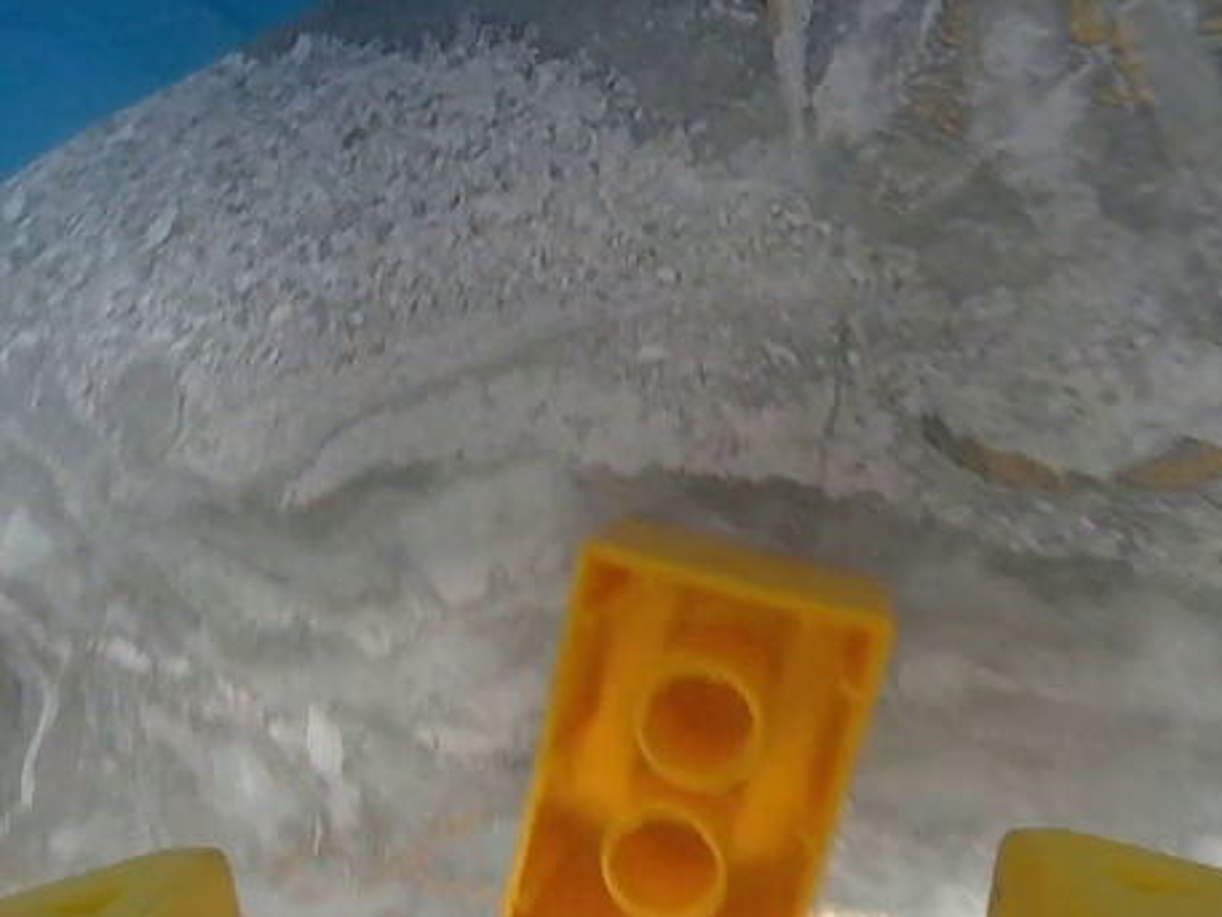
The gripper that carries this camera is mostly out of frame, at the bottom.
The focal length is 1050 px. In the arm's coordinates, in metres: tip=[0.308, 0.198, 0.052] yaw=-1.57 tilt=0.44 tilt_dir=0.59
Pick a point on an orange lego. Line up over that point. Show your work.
Orange lego: pixel (693, 787)
Going straight down, the gripper lands at: (649, 824)
Gap right in the image ≈ 0.004 m
Gap up in the image ≈ 0.004 m
Image right, in the arm's axes = (cos(yaw), sin(yaw)) = (cos(-1.57), sin(-1.57)) = (0.001, -1.000)
Image up, in the arm's axes = (-sin(yaw), cos(yaw)) = (1.000, 0.001)
Move = gap right · image right + gap up · image up = 0.004 · (0.001, -1.000) + 0.004 · (1.000, 0.001) = (0.004, -0.004) m
New position = tip + move = (0.308, 0.198) + (0.004, -0.004) = (0.312, 0.194) m
Length of the move = √(0.004² + (-0.004)²) = 0.006 m
Lined up already (within 0.02 m)? 0.006 < 0.02, so yes
